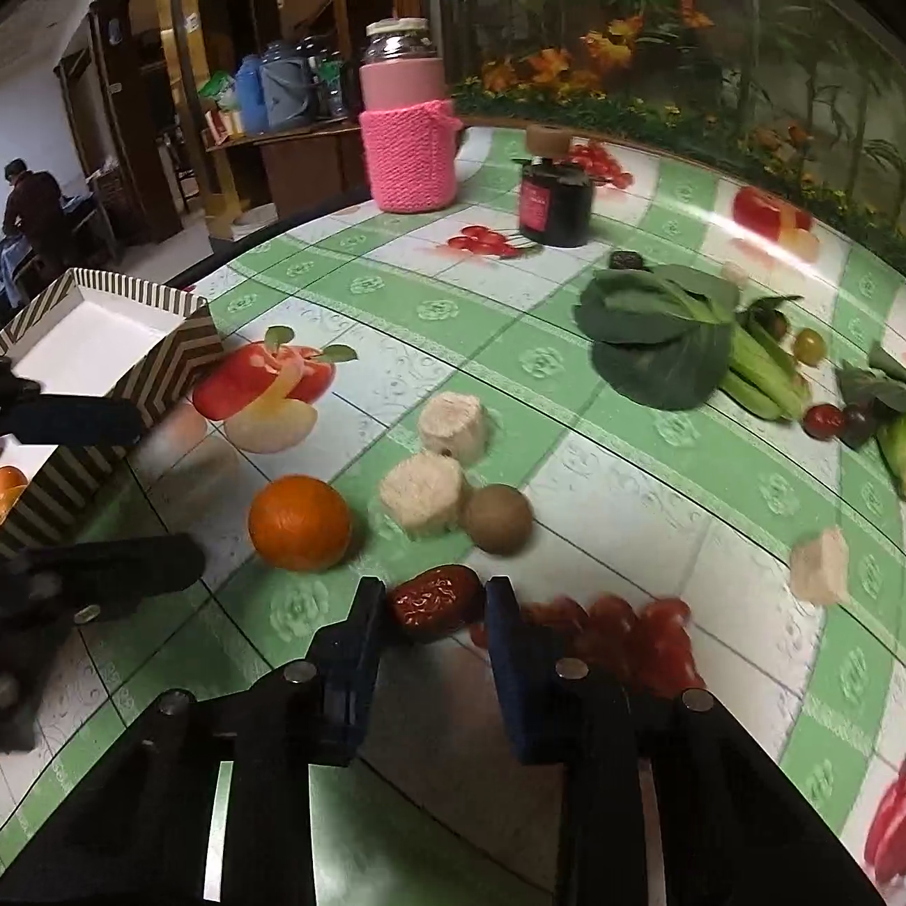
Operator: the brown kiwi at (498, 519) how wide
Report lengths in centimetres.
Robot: 2.3 cm.
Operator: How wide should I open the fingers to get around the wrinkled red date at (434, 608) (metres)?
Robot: 0.027 m.
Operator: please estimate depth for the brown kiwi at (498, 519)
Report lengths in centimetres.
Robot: 12.4 cm.
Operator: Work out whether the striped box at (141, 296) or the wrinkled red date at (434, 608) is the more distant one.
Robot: The striped box.
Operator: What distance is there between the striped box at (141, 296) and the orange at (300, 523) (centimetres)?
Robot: 21.8 cm.
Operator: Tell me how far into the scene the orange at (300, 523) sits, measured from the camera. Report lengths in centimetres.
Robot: 11.8 cm.
